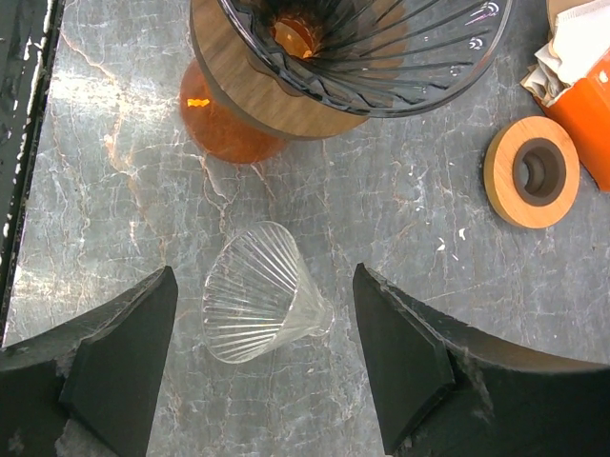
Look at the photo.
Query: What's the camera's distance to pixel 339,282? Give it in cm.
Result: 34.4 centimetres.
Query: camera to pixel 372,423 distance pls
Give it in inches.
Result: 14.1 inches.
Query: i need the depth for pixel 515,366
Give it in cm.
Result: 6.4 centimetres.
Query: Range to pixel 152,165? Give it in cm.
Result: 28.8 centimetres.
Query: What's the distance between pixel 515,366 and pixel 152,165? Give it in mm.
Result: 273 millimetres.
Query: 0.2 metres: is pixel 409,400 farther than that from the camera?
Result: No.
